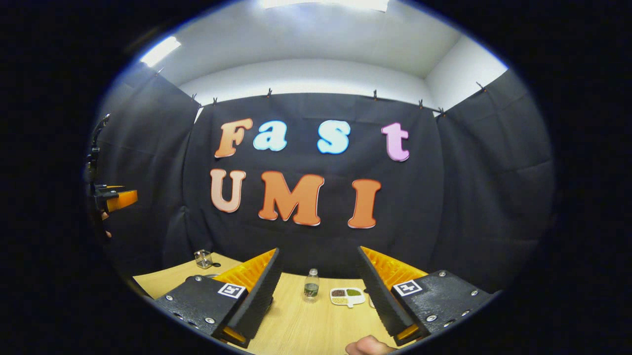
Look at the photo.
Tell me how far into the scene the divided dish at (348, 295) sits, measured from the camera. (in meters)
0.470 m
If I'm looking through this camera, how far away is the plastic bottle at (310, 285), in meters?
0.451 m
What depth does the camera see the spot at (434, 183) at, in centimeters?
65.3 cm
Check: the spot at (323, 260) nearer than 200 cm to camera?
Yes
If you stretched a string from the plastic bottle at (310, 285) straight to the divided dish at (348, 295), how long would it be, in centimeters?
18.0 cm
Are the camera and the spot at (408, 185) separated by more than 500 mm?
Yes
